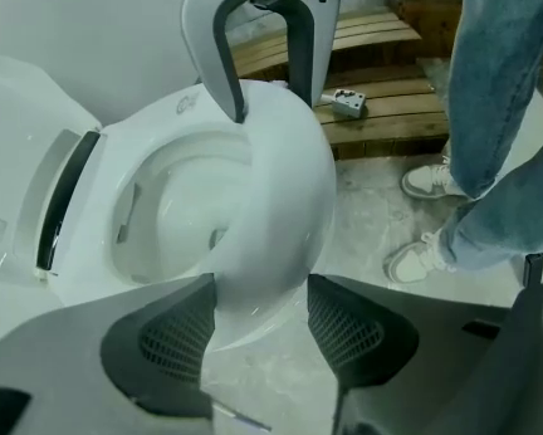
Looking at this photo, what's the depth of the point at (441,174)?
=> 435 mm
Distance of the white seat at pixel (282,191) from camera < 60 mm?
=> No
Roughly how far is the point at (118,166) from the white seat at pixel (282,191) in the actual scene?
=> 349 mm
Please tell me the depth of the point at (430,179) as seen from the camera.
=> 462 mm
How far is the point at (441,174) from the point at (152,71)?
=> 1101 mm
